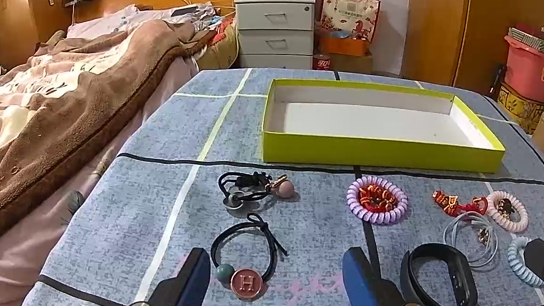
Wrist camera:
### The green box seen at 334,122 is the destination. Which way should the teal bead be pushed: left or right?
right

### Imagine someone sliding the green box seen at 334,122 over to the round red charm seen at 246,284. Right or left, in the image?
left

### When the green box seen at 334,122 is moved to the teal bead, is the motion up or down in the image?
down

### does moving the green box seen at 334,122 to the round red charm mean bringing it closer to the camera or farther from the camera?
closer

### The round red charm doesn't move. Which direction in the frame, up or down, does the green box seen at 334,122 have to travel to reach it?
down

